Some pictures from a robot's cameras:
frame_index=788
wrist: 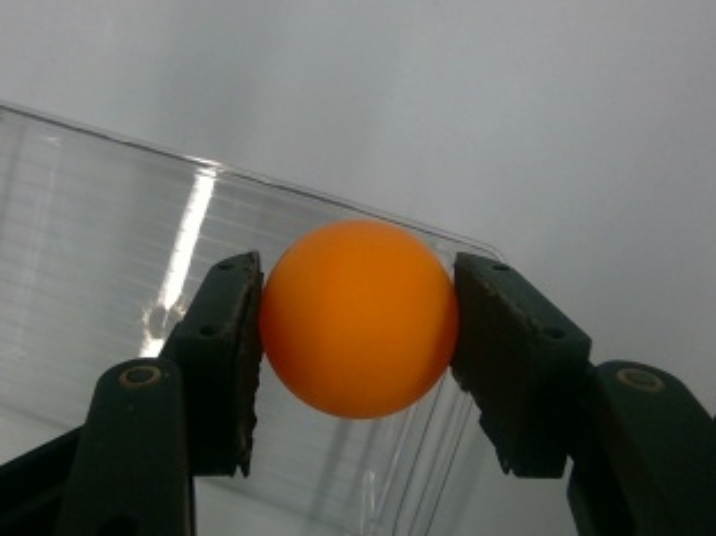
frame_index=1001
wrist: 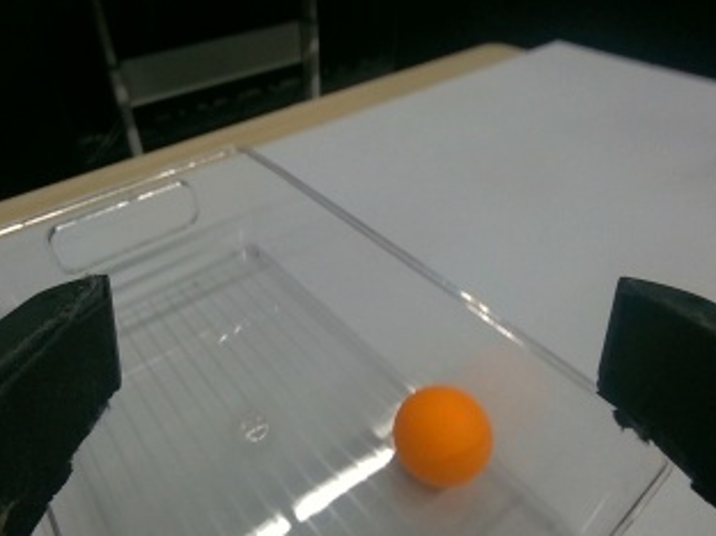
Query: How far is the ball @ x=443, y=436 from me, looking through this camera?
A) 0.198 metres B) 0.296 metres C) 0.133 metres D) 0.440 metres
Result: A) 0.198 metres
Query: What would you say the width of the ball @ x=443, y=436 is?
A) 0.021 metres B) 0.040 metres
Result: B) 0.040 metres
